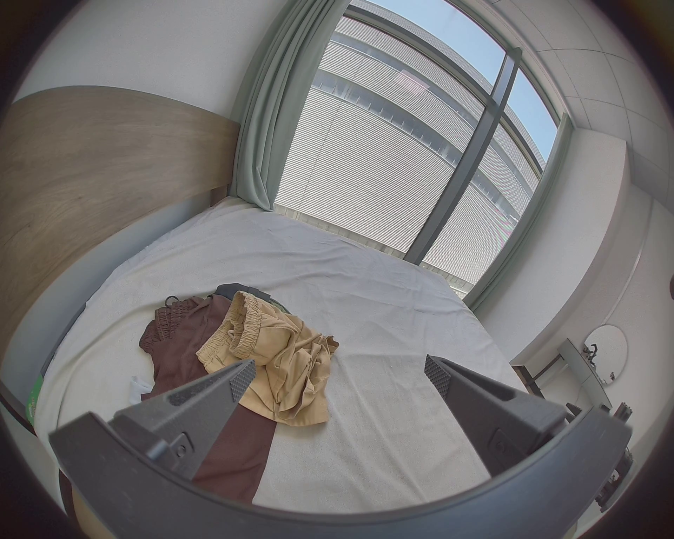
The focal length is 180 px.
Given 45cm, is the surface at <329, 128> nearer the camera than that? Yes or no?
No
Find the depth of the surface at <290, 404>. Measure in centimeters. Roughly is fine.
28cm
which is deeper the surface at <296, 422> or the surface at <384, 166>
The surface at <384, 166>
Need depth of the surface at <246, 191> from the camera. Measure in centimeters. Roughly is fine.
101cm
In this picture, how far from the camera is the surface at <349, 199> in centimeters? Roughly is fine.
132cm
Are the camera and the surface at <417, 119> separated by more than 180cm? Yes or no?
No
